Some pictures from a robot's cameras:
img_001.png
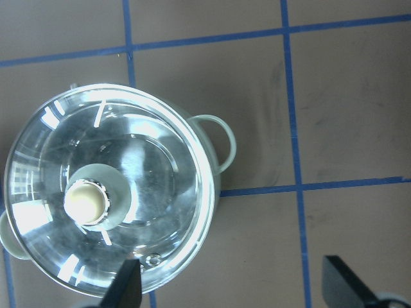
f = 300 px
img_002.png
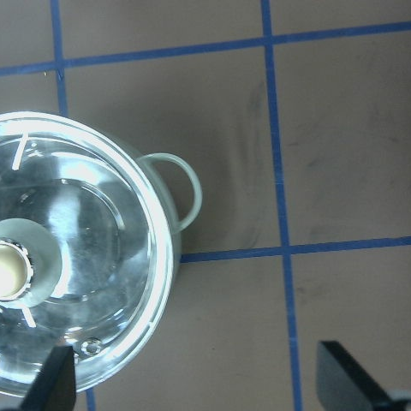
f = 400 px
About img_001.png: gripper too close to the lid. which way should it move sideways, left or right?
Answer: Right.
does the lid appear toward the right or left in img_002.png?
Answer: Left.
